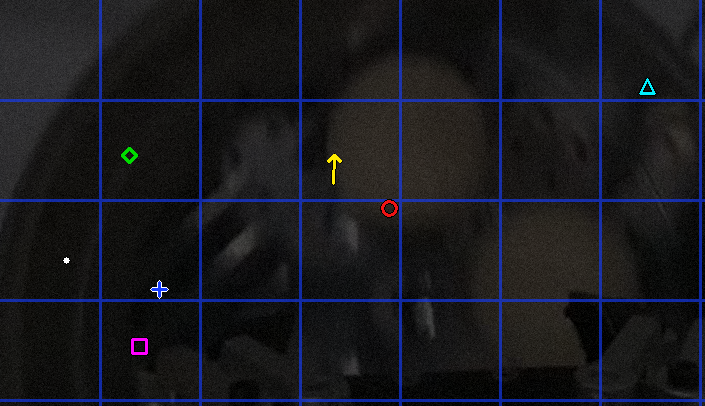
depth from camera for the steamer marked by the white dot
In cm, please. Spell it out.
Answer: twenty-eight centimetres
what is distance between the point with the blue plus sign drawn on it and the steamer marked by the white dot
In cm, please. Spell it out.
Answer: four centimetres
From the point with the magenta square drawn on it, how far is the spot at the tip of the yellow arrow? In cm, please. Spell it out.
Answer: twelve centimetres
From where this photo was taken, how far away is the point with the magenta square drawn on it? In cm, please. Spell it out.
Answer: thirty centimetres
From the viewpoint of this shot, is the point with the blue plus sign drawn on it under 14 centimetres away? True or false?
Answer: false
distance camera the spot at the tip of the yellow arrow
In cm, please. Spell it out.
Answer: thirty-two centimetres
